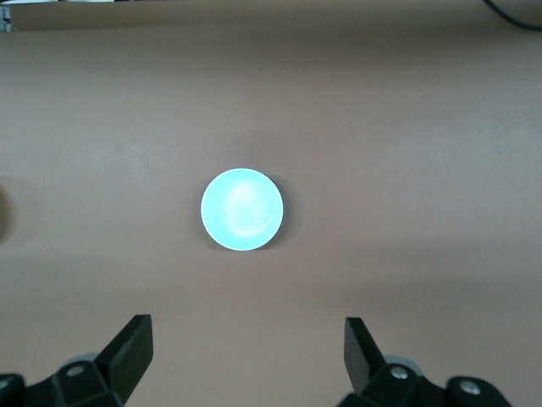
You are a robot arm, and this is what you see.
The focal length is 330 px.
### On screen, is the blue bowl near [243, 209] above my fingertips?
yes

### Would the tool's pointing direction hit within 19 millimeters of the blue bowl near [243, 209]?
no

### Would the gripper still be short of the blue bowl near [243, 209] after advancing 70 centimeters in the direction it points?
no

